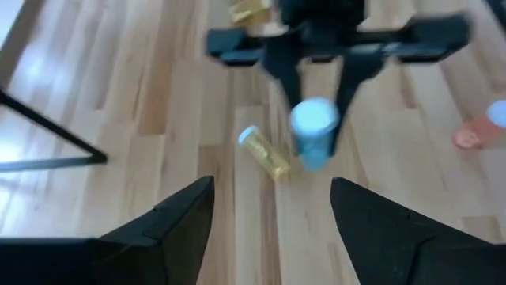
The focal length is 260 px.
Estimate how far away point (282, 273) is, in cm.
24.0
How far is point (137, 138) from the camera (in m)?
0.31
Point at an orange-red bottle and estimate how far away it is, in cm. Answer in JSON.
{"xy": [484, 129], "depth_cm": 24.4}
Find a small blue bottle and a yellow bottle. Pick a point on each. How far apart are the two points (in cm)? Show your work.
Small blue bottle: pixel (315, 114), depth ≈ 16.8 cm
Yellow bottle: pixel (251, 139), depth ≈ 28.5 cm
Gap across the image ≈ 4.5 cm
Depth gap = 28.5 − 16.8 = 11.7 cm
Total distance = √(gap across the image² + depth gap²) = √(4.5² + 11.7²) = 12.5 cm
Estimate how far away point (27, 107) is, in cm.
20.5
